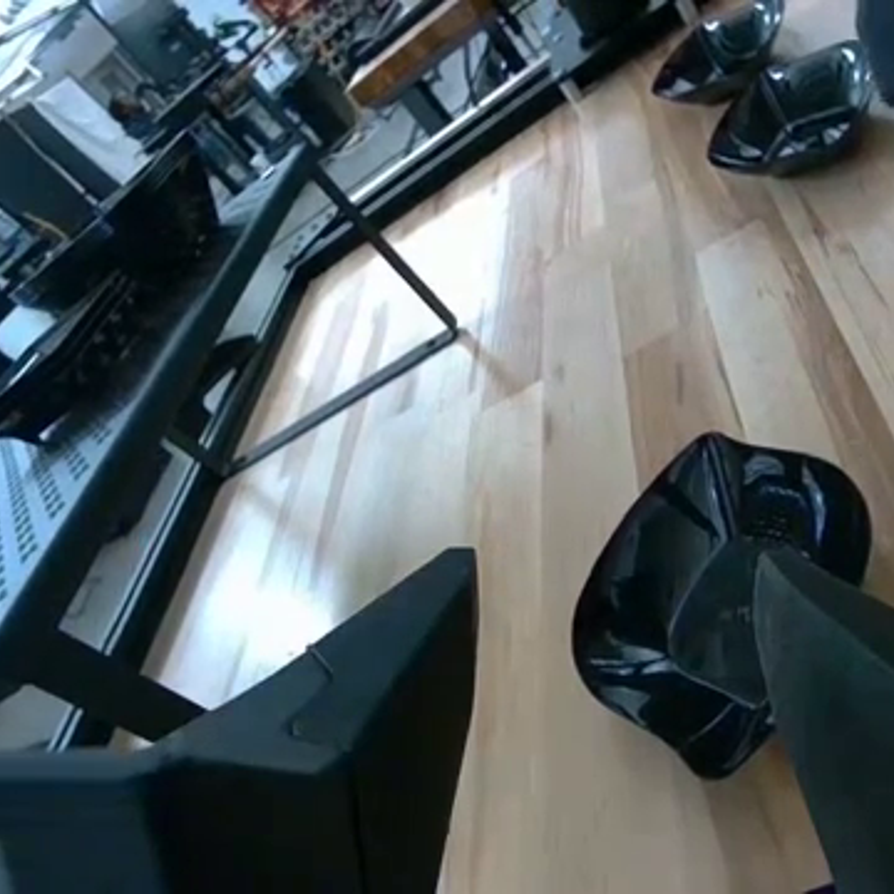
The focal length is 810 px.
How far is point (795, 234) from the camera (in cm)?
35.0
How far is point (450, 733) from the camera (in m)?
0.088
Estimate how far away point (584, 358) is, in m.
0.388
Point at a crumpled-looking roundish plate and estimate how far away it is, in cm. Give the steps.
Location: (713, 584)
Edge pixels: (637, 724), (798, 453)
Apparent span = sqrt((798 - 637)^2 + (724 - 453)^2) = 315 px
True span: about 8.8 cm
Depth = focal length * true span / apparent span = 810 * 8.8 / 315 = 22.6 cm
